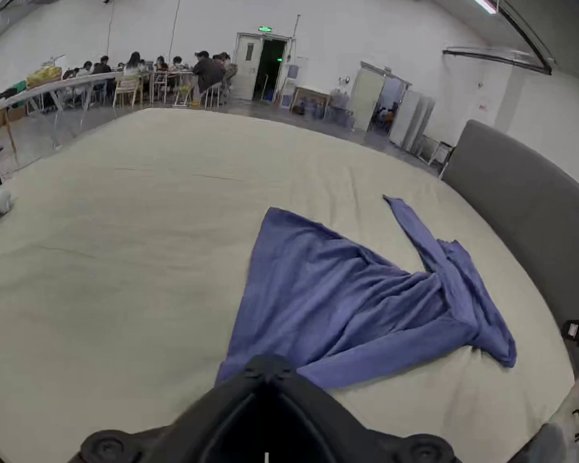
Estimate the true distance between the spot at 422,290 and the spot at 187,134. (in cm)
89.2 cm.

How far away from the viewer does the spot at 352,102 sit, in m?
6.315 m.

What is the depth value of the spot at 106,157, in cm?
51.8 cm.

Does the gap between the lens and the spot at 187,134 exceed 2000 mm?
No.

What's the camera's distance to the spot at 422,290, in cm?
35.7 cm.

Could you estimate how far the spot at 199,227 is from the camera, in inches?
14.7 in.

